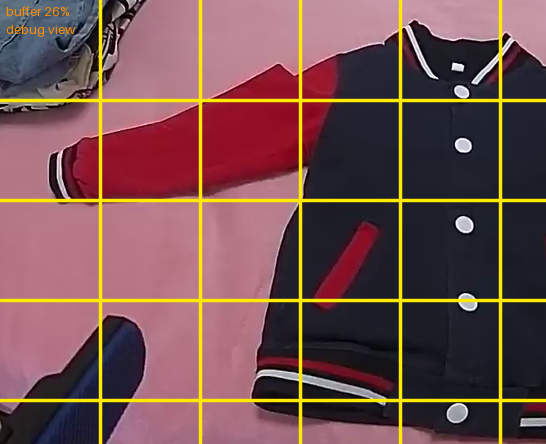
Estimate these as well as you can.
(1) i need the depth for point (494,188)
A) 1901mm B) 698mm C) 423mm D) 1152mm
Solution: C
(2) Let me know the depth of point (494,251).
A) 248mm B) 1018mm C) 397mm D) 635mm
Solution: C
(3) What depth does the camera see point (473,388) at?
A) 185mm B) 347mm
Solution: B
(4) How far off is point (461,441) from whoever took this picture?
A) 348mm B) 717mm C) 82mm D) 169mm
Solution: A
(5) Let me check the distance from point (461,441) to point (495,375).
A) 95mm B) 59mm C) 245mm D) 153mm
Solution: B
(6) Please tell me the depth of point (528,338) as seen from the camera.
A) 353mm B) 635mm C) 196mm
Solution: A
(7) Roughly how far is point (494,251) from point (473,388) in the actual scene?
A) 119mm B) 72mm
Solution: A
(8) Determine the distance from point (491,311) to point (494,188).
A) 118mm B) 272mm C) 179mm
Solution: A
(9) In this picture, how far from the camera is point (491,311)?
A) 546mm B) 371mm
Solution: B
